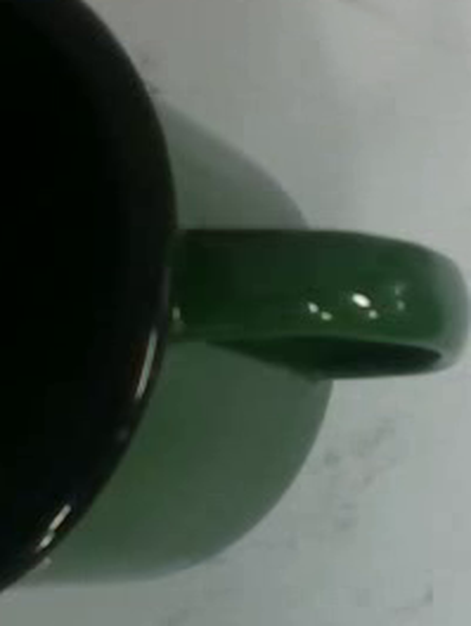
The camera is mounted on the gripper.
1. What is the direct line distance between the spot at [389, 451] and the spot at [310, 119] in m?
0.068 m.
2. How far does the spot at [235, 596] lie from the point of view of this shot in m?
0.281 m.
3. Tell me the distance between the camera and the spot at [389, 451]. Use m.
0.284 m.
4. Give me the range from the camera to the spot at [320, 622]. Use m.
0.282 m.
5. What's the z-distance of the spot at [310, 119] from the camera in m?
0.284 m.
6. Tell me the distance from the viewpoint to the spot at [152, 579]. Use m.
0.280 m.
